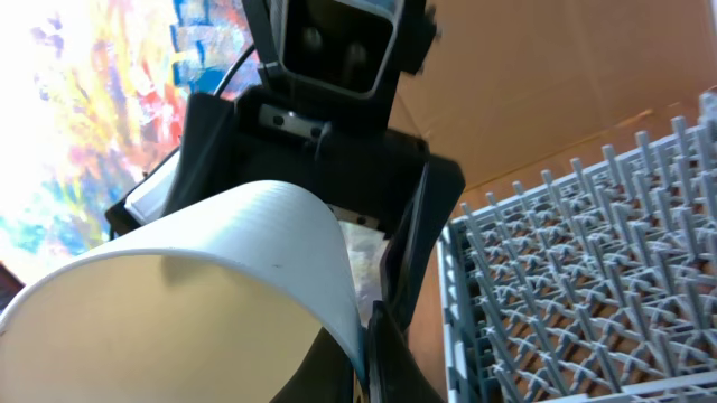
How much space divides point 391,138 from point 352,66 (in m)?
0.041

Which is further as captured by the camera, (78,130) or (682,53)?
(78,130)

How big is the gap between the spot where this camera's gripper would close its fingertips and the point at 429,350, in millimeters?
561

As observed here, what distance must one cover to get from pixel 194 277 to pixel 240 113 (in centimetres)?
9.4

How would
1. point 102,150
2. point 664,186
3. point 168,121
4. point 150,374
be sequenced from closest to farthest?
point 150,374 → point 664,186 → point 168,121 → point 102,150

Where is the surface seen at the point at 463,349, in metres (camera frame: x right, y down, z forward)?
(0.147, 0.203, 0.491)

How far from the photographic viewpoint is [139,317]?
0.326 ft

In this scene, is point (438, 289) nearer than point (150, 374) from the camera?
No

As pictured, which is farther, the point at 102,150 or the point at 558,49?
the point at 102,150

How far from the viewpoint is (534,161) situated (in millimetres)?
890

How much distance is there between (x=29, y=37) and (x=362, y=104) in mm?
1218

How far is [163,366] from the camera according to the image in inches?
4.05

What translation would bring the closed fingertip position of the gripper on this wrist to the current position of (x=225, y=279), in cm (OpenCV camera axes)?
(-4.3, -0.8, 2.7)

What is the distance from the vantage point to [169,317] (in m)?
0.107

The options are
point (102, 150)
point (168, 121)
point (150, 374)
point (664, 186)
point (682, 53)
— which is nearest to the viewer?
point (150, 374)

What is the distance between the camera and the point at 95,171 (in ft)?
3.658

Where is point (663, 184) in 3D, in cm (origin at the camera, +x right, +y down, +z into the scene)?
(50.8, -2.6, 59.2)

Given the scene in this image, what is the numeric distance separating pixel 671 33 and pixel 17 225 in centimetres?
194.5

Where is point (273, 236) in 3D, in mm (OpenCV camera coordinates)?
(-17, 8, 76)

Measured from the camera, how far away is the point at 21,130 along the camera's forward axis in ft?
3.540

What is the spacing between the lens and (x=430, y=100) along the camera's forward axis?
2.819 ft

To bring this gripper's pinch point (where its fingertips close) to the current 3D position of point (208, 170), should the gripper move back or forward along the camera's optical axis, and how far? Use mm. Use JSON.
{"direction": "forward", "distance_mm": 48}

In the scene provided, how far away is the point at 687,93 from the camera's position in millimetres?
772

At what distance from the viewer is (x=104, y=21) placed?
90.2 centimetres

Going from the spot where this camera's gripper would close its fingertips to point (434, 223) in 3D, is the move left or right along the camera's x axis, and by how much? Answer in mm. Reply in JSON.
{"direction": "right", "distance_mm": 33}

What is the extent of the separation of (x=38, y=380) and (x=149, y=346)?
2.4cm

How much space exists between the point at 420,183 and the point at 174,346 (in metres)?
0.113
